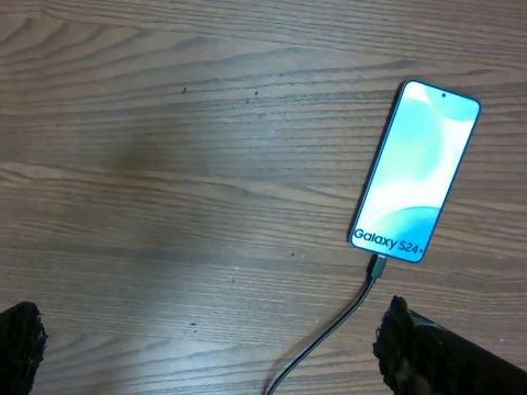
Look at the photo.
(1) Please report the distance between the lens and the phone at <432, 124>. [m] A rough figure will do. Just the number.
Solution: 0.32
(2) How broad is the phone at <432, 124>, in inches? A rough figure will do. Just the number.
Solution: 3
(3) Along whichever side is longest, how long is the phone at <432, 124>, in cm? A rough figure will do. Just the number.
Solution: 16
